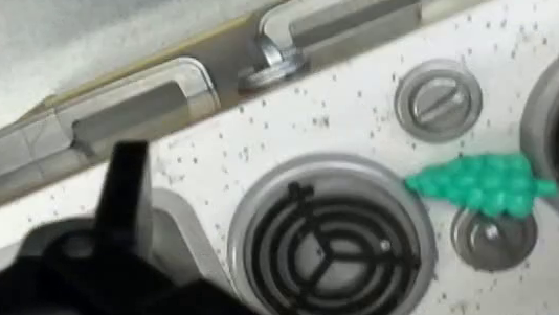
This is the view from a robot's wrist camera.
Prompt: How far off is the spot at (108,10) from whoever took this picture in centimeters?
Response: The depth is 104.6 centimetres.

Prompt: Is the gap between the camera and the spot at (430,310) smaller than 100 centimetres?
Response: yes

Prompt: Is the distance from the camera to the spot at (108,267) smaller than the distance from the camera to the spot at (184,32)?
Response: yes

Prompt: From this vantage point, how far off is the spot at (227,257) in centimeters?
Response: About 51.9 centimetres from the camera.

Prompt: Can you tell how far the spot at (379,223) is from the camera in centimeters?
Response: About 50.8 centimetres from the camera.

